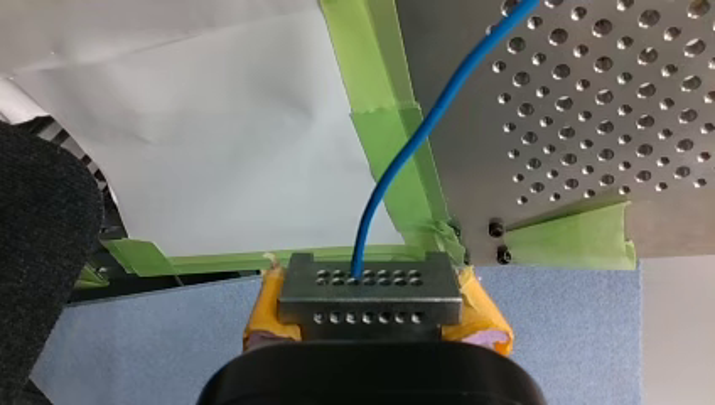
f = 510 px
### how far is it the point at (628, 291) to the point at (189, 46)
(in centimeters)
Roughly 37.5 cm in a straight line.

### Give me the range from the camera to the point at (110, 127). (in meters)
Around 0.394 m.

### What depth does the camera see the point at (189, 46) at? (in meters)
That's 0.313 m.

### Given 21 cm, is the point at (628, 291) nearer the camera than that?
No

